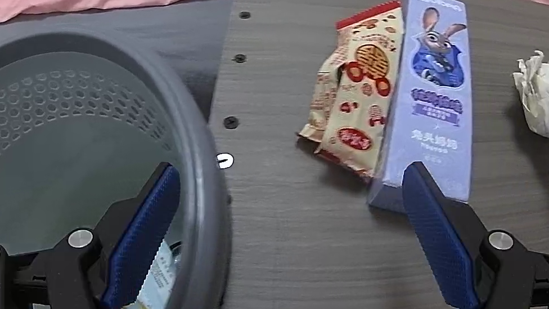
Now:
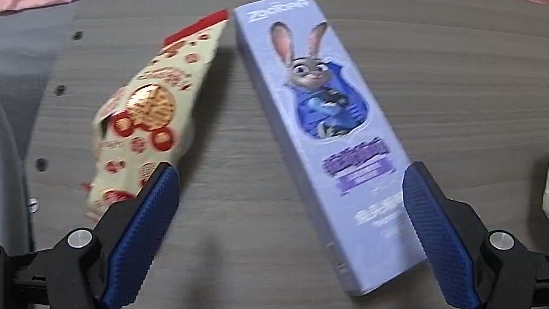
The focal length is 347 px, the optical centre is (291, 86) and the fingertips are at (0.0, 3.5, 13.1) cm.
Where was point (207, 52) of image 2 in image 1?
[400, 27]
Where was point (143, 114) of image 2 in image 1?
[368, 65]
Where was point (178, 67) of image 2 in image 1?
[383, 34]
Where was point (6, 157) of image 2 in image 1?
[199, 111]
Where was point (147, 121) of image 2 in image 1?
[371, 71]
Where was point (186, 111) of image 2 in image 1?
[395, 67]
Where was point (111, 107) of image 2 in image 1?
[340, 58]
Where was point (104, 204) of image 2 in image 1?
[338, 140]
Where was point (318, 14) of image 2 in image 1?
[462, 12]
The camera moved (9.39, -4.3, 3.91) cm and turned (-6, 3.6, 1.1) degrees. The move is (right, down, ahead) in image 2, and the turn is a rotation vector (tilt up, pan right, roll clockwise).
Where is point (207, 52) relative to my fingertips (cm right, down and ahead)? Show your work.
In image 1: (400, 27)
Lens distortion: small
With the camera's turn undone = (400, 27) rotated by (6, -3.6, -1.1) degrees = (377, -12)
Parallax in x = 377 - 207 = 170 px
Pixels from centre = 377 - 291 = 86 px
Depth = (focal length × move right - pixels from centre × move ahead) / parallax = (347 × 9.39 - 86 × 3.91) / 170 = (3258.33 - 336.26) / 170 = 2922.07 / 170 = 17.2 cm
Right of the camera = (x - centre x) × depth / focal length = (207 - 291) × 17.2 / 347 = -4.2 cm
Down from the camera = (y - centre y) × depth / focal length = (52 - 86) × 17.2 / 347 = -1.7 cm
From the fingertips = (right, down, depth) - fingertips = (-4.2, -1.7, 17.2) - (0.0, 3.5, 13.1) = (-4.2, -5.2, 4.1) cm
Between the fingers? no
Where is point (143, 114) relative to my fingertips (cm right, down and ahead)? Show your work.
In image 1: (368, 65)
Lens distortion: small
With the camera's turn undone = (368, 65) rotated by (6, -3.6, -1.1) degrees = (345, 27)
Parallax in x = 345 - 143 = 202 px
Pixels from centre = 345 - 291 = 54 px
Depth = (focal length × move right - pixels from centre × move ahead) / parallax = (347 × 9.39 - 54 × 3.91) / 202 = (3258.33 - 211.14) / 202 = 3047.19 / 202 = 15.1 cm
Right of the camera ≈ -6.9 cm
Down from the camera ≈ 1.3 cm
From the fingertips = (right, down, depth) - fingertips = (-6.9, 1.3, 15.1) - (0.0, 3.5, 13.1) = (-6.9, -2.2, 2.0) cm
Between the fingers? no
